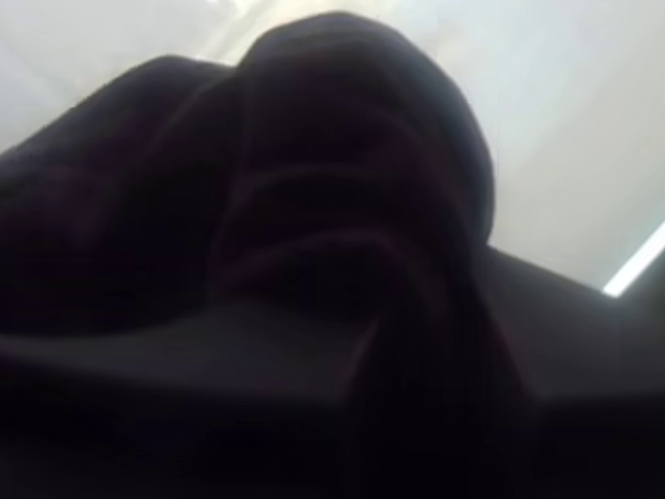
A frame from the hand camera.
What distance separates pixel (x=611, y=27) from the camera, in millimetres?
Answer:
437 mm
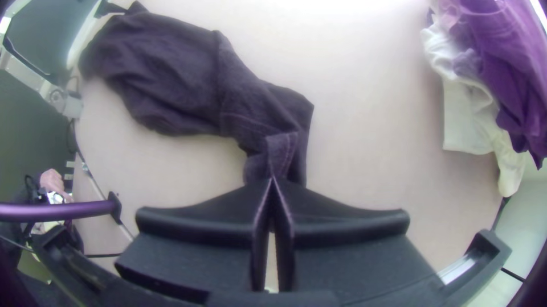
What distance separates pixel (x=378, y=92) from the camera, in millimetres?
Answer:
205 mm
